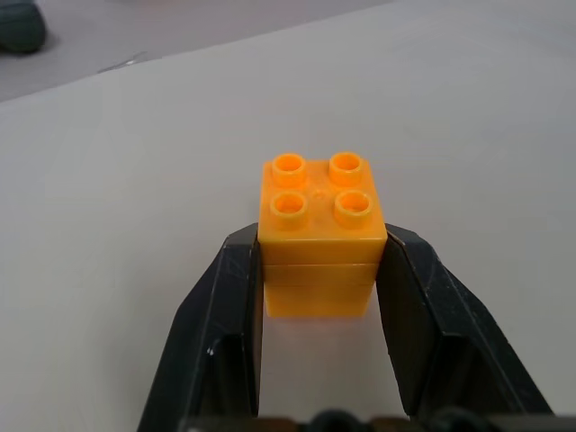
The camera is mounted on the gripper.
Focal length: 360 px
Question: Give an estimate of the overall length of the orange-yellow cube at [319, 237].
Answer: About 45 mm.

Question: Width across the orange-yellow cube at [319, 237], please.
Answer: 29 mm, roughly.

